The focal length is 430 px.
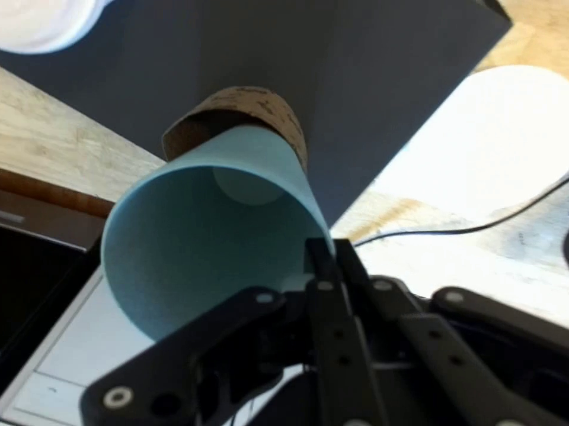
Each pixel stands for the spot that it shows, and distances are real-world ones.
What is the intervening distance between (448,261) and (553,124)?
0.21 metres

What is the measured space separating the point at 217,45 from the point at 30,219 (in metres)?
1.58

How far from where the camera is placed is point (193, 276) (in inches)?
8.37

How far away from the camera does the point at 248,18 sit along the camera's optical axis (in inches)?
10.61

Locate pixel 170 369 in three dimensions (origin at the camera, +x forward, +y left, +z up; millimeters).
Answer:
(91, 24, -33)

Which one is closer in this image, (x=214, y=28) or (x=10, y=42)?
(x=10, y=42)

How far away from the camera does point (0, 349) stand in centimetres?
109.0

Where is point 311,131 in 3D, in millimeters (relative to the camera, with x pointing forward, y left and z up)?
(303, -18, 56)

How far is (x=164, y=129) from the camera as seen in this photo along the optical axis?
0.32m

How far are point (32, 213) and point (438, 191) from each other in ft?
5.12

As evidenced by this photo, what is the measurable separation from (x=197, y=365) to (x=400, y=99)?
0.24 metres

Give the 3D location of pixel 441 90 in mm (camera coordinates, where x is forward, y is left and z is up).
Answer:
(277, -96, 76)

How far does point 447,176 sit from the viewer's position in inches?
20.73

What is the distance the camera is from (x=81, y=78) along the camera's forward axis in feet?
0.99

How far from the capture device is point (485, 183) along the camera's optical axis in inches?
20.74

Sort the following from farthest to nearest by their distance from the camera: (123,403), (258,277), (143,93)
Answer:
1. (143,93)
2. (258,277)
3. (123,403)

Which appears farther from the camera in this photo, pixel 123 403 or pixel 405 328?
pixel 405 328

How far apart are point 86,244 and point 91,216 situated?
18.4cm

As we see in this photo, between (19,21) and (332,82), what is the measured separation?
18.0 centimetres

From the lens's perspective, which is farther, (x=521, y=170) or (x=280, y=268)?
(x=521, y=170)

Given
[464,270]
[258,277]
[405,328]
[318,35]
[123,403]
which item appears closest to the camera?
[123,403]

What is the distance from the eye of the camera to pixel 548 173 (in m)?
0.51

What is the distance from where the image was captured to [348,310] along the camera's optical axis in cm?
11.3
